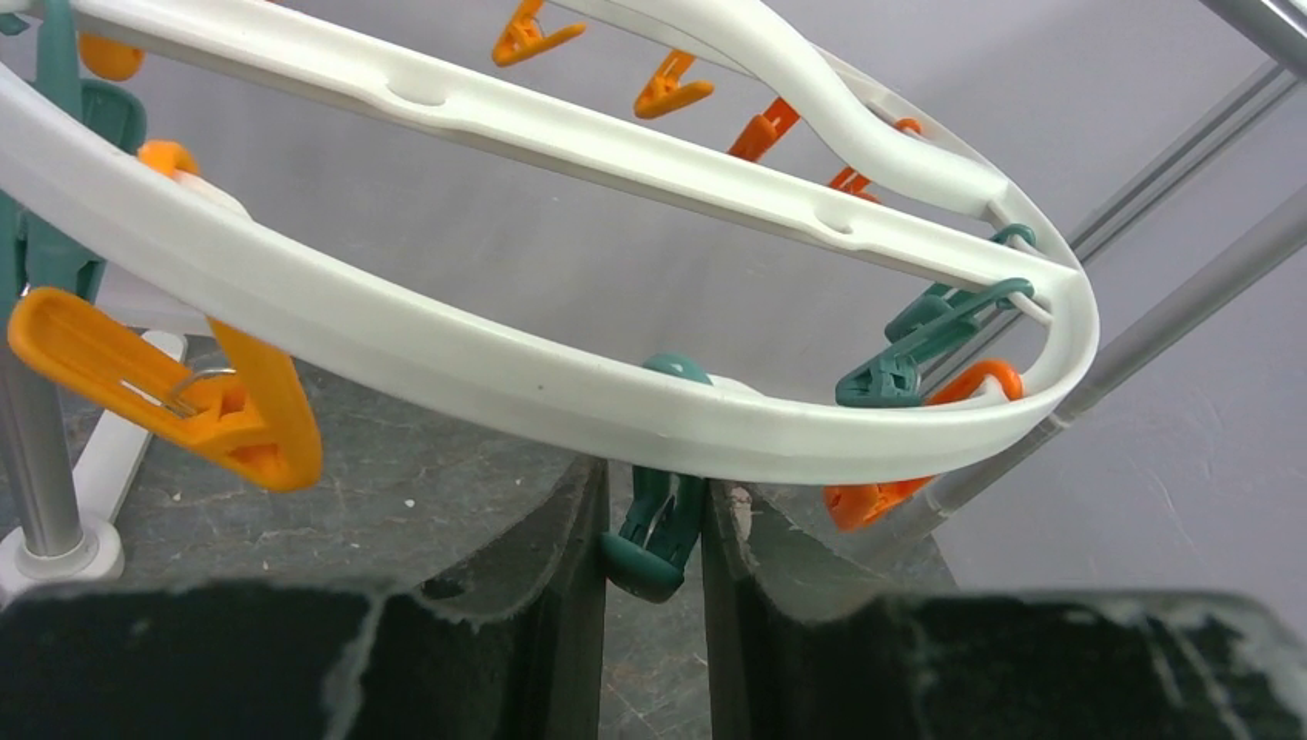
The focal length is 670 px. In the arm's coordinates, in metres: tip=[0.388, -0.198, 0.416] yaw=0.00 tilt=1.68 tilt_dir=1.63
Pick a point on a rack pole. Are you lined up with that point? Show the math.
Rack pole: at (1272, 239)
Going straight down, the gripper lands: below the image
Error right in the image ≈ 0.269 m
Error up in the image ≈ 0.161 m
Image right, in the arm's axes = (cos(yaw), sin(yaw)) = (cos(0.00), sin(0.00)) = (1.000, 0.000)
Image up, in the arm's axes = (-sin(yaw), cos(yaw)) = (0.000, 1.000)
Move = error right · image right + error up · image up = 0.269 · (1.000, 0.000) + 0.161 · (0.000, 1.000) = (0.269, 0.161) m
Target = tip + move = (0.388, -0.198) + (0.269, 0.161) = (0.657, -0.037) m
Distance to move = √(0.269² + 0.161²) = 0.313 m
Lined up (within 0.02 m)? 0.313 ≥ 0.02, so no
